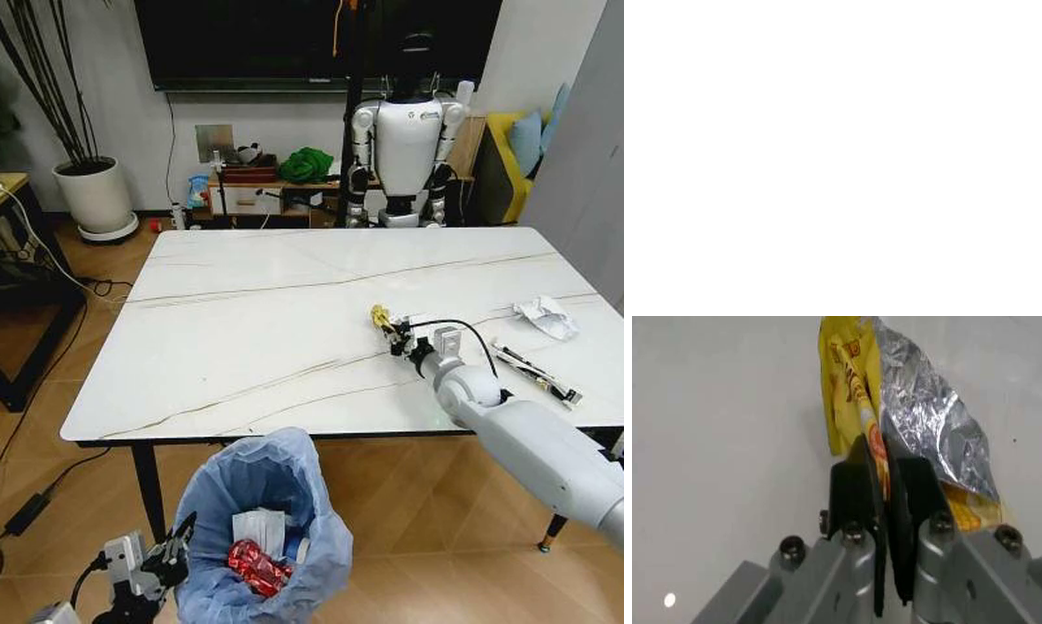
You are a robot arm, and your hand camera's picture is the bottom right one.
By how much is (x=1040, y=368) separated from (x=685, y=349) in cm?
25.5

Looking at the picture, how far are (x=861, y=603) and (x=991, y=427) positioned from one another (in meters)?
0.114

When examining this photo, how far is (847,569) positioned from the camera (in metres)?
0.082

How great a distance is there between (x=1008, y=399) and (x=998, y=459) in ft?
0.136

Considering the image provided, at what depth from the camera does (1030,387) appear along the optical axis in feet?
0.578

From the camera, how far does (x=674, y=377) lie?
21.3 centimetres

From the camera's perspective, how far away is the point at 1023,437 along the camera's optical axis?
0.154 meters

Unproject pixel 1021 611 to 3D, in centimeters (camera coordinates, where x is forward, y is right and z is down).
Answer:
(6.1, 3.7, 2.1)

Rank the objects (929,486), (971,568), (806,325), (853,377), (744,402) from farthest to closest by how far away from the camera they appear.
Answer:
(806,325)
(744,402)
(853,377)
(929,486)
(971,568)

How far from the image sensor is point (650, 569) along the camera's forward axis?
13.1 centimetres

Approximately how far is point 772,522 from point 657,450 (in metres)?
0.084

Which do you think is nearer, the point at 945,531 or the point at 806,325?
the point at 945,531

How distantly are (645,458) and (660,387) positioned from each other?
0.056m

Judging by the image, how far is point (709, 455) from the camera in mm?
167

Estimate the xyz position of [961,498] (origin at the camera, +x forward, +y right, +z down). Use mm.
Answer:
(124, 52, 9)

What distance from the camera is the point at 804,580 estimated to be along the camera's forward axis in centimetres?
7.3

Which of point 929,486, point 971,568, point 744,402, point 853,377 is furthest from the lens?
point 744,402

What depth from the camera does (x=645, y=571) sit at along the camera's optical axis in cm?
13.1

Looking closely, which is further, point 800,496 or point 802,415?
point 802,415

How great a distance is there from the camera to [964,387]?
0.181 m

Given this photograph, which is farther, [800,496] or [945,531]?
[800,496]

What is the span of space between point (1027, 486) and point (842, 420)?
0.089 meters

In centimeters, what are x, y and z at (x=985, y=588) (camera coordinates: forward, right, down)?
(7.2, 3.5, 2.1)
